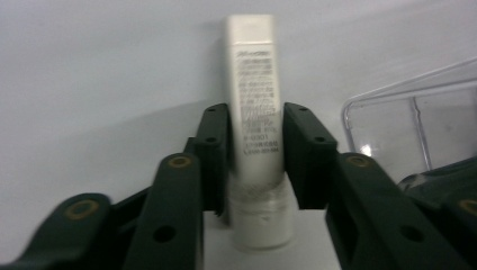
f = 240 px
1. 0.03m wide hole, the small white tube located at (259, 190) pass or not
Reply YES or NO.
YES
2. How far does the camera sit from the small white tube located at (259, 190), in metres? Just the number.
0.088
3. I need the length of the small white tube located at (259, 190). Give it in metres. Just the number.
0.085
